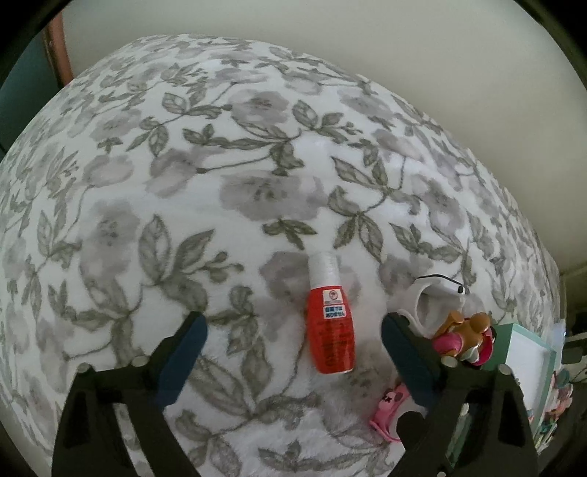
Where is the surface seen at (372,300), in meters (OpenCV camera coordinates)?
(0.056, 0.034, 0.149)

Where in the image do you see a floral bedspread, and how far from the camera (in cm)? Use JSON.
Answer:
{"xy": [183, 176], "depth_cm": 15.3}

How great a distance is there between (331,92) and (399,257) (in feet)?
0.692

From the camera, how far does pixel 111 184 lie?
5.50 inches

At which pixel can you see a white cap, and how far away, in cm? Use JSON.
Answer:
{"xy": [324, 271], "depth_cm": 13.5}

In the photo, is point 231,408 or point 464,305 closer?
point 231,408

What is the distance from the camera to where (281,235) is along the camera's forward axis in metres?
0.152

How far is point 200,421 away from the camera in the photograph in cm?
10.3

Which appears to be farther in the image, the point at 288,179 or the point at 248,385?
the point at 288,179

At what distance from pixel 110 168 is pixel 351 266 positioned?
22.2 centimetres

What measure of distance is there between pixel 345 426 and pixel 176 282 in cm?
14.9

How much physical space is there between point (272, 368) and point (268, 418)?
3.5 centimetres

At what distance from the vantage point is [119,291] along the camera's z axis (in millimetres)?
118

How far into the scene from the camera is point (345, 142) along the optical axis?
0.192m

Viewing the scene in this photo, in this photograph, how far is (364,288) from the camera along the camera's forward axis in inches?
5.94

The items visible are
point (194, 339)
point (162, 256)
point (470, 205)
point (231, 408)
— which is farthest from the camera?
point (470, 205)

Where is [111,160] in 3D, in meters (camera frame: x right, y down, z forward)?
(-0.168, -0.085, 0.146)

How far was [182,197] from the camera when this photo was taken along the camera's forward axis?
0.473 feet

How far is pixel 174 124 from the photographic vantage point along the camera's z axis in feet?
0.556
